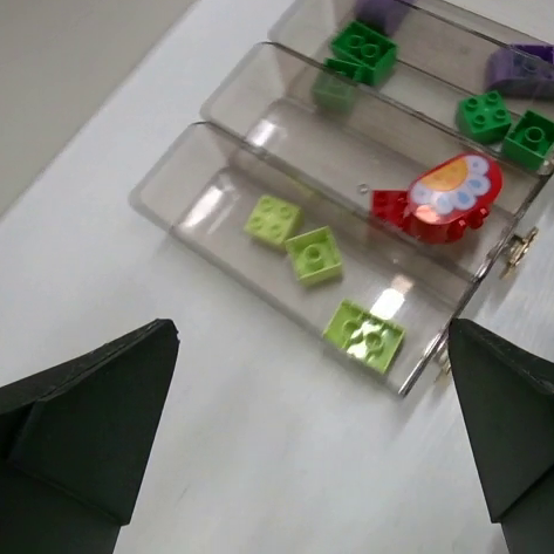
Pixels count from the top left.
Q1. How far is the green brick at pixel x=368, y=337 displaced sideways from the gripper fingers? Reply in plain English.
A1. Compared with the fingertips, the green brick at pixel x=368, y=337 sits off to the side by 3.4 centimetres to the right.

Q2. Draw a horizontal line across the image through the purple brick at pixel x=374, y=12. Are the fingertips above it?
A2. No.

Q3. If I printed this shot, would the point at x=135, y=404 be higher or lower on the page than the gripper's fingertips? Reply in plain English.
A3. The point at x=135, y=404 is lower in the shot.

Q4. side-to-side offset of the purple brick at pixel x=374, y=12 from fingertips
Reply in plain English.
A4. With respect to the gripper tips, the lateral displacement of the purple brick at pixel x=374, y=12 is 4.6 centimetres to the right.

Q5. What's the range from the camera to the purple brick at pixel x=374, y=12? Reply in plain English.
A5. The distance between the lens and the purple brick at pixel x=374, y=12 is 37.2 centimetres.

